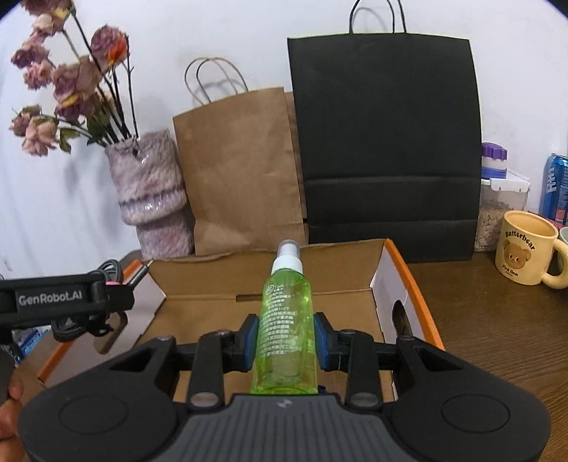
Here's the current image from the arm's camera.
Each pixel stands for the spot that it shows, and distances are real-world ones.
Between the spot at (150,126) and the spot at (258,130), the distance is 0.250 metres.
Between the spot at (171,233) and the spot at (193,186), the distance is 0.092 metres.
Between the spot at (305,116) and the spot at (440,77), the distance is 0.189 metres.
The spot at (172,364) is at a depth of 0.075 metres.
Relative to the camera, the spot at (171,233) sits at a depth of 0.462 metres.
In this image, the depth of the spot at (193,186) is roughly 0.459 metres.
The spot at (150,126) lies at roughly 0.474 metres from the camera.
